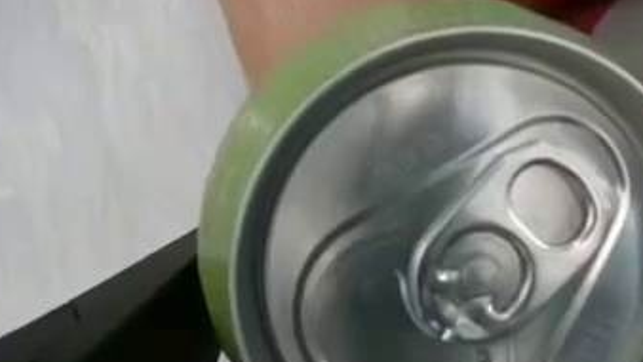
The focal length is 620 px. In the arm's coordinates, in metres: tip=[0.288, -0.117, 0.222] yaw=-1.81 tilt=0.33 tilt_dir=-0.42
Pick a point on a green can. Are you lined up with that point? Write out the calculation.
Green can: at (463, 250)
Spot straight below the gripper: (424, 257)
Gap right in the picture ≈ -0.001 m
Gap up in the picture ≈ 0.009 m
Picture right, in the arm's axes = (cos(yaw), sin(yaw)) = (cos(-1.81), sin(-1.81)) = (-0.237, -0.972)
Picture up, in the arm's axes = (-sin(yaw), cos(yaw)) = (0.972, -0.237)
Move = gap right × picture right + gap up × picture up = -0.001 × (-0.237, -0.972) + 0.009 × (0.972, -0.237) = (0.009, -0.001) m
New position = tip + move = (0.288, -0.117) + (0.009, -0.001) = (0.297, -0.118) m
Distance to move = √(0.009² + (-0.001)²) = 0.009 m
Lined up (within 0.02 m)? 0.009 < 0.02, so yes
